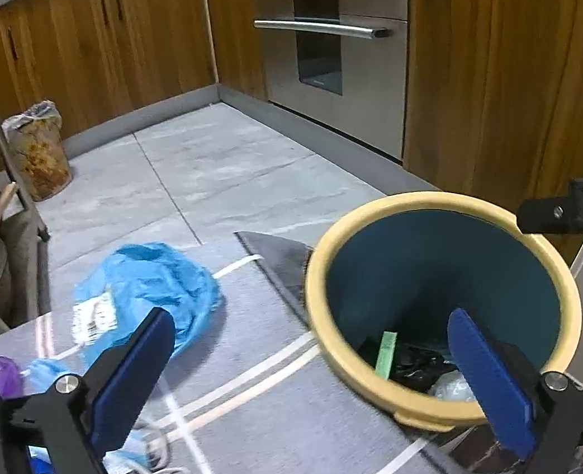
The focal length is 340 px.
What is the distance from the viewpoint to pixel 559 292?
24.8cm

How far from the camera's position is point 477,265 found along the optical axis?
0.37 metres

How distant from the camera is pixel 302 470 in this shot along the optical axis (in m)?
0.20

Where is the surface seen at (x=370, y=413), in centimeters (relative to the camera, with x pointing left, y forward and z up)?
(-5.5, 22.0, -12.8)

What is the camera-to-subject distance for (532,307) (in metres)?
0.30

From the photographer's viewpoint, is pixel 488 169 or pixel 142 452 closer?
pixel 142 452

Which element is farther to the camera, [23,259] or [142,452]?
[23,259]

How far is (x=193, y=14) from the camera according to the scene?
3.933ft

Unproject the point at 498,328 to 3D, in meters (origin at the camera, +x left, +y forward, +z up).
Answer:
(-0.257, 0.364, -0.118)

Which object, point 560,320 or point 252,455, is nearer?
point 252,455

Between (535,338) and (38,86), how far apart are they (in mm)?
1603

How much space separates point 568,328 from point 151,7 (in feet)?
5.11

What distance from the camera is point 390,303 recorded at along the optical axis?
444 mm

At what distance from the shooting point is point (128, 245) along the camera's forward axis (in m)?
0.37

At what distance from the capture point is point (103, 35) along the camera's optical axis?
3.413ft

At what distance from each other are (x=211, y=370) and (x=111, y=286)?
0.482 ft

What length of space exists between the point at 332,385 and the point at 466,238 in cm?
23.9

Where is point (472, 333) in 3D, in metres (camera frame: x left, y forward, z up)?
(-0.054, 0.090, -0.030)

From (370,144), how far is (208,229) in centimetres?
43.3

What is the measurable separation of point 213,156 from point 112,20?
0.75 meters

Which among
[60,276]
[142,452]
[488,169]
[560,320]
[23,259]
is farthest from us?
[60,276]

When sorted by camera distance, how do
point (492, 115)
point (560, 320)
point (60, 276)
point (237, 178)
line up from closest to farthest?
1. point (560, 320)
2. point (492, 115)
3. point (60, 276)
4. point (237, 178)

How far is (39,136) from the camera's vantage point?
89.1 centimetres
